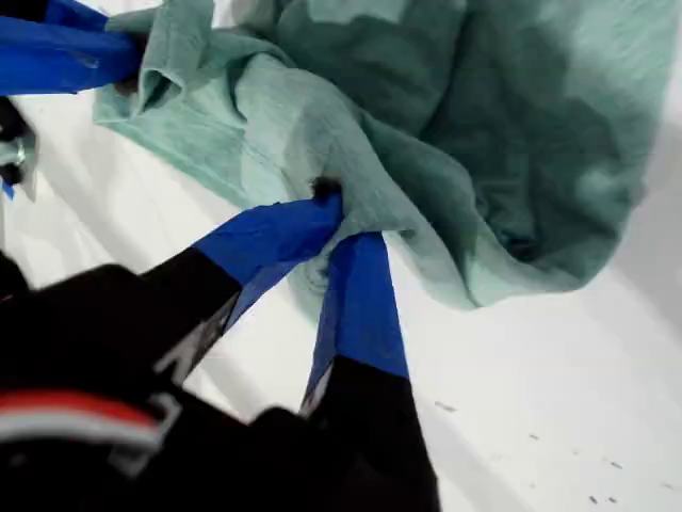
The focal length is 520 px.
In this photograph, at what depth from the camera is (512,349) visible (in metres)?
0.25

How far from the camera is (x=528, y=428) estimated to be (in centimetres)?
26.3

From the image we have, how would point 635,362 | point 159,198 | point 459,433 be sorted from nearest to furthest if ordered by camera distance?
point 635,362
point 459,433
point 159,198

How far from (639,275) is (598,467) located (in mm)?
103

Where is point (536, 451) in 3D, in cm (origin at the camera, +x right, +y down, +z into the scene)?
(10.0, 9.9, 26.5)

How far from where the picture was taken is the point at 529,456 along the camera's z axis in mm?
270

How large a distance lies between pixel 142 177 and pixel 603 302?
13.98 inches

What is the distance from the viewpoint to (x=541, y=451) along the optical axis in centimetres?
26.3

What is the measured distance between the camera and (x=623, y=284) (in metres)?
0.20

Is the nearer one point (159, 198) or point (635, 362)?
point (635, 362)

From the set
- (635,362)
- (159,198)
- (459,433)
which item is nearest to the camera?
(635,362)

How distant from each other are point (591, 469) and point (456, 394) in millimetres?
71

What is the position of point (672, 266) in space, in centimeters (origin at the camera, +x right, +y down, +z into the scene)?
(12.0, 0.4, 19.0)

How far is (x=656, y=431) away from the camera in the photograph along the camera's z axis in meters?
0.22

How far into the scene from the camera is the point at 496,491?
0.966 feet

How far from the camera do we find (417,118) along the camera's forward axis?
0.655ft

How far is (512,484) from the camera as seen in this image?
28.5 cm

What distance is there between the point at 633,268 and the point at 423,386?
137mm

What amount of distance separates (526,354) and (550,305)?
1.21 inches

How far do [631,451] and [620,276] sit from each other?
8.5 cm

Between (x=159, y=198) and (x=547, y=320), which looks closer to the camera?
(x=547, y=320)

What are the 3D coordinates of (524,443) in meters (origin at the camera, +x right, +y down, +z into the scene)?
(0.095, 0.095, 0.268)

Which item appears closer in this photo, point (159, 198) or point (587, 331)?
point (587, 331)
